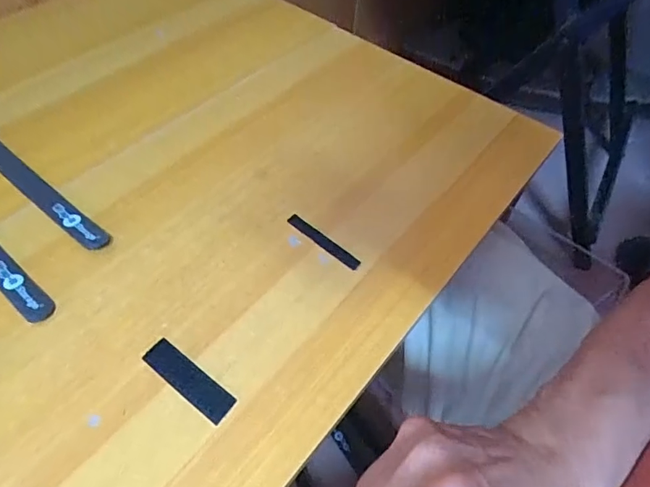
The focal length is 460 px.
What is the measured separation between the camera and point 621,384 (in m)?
0.262

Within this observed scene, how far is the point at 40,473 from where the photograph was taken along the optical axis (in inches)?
10.28

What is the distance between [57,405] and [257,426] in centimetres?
12.4

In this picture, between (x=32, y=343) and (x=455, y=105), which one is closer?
(x=32, y=343)

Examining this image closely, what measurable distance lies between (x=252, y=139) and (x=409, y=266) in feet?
0.626

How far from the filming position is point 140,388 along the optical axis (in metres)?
0.293

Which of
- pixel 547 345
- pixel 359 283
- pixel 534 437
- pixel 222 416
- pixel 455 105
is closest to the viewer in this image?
pixel 534 437

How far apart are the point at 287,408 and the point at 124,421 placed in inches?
3.92

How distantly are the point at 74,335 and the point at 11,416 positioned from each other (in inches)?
2.24

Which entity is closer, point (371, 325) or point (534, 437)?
point (534, 437)

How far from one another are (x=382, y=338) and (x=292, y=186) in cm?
15.9

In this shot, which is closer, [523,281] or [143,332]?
[143,332]

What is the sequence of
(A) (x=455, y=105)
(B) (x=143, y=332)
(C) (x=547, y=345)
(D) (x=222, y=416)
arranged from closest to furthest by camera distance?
(D) (x=222, y=416) < (B) (x=143, y=332) < (C) (x=547, y=345) < (A) (x=455, y=105)

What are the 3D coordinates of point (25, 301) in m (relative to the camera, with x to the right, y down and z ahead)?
(-0.209, 0.041, 0.320)

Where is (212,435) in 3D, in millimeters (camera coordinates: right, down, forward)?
(-68, 117, 279)

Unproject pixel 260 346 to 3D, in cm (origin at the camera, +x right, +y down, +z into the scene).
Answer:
(-4.4, 7.0, 31.4)

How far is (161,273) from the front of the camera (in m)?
0.344

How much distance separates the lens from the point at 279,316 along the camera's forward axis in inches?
12.90

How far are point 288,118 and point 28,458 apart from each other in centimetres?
34.8

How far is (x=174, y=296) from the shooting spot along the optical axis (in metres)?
0.332

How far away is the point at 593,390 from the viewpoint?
0.262 m

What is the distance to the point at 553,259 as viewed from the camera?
0.930 m

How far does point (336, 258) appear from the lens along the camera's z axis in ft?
1.183
